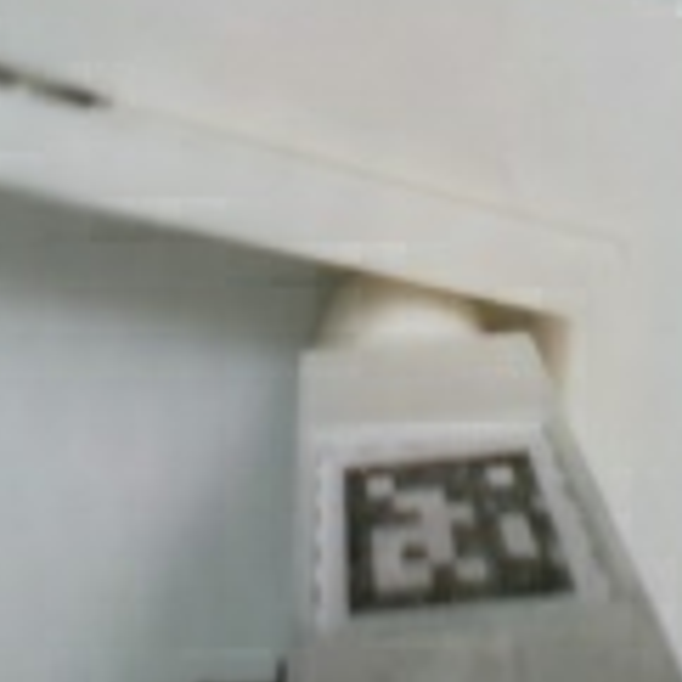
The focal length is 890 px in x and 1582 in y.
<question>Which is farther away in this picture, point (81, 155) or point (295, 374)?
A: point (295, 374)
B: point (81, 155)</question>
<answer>A: point (295, 374)</answer>
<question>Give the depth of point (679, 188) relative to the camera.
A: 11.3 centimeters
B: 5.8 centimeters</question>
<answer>A: 11.3 centimeters</answer>
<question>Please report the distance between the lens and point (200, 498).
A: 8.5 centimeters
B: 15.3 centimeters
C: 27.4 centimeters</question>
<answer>B: 15.3 centimeters</answer>
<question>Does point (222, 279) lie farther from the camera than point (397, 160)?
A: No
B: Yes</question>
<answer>B: Yes</answer>
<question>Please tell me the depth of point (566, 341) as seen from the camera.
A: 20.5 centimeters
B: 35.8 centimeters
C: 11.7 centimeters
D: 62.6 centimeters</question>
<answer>C: 11.7 centimeters</answer>
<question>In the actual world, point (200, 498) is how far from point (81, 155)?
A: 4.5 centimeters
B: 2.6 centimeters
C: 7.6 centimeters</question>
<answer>A: 4.5 centimeters</answer>
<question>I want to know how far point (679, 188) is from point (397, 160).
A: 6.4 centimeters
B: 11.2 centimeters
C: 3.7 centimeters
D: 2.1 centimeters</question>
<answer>C: 3.7 centimeters</answer>
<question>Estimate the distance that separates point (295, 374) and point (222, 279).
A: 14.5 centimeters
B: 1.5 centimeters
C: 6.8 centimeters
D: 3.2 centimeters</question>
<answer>B: 1.5 centimeters</answer>
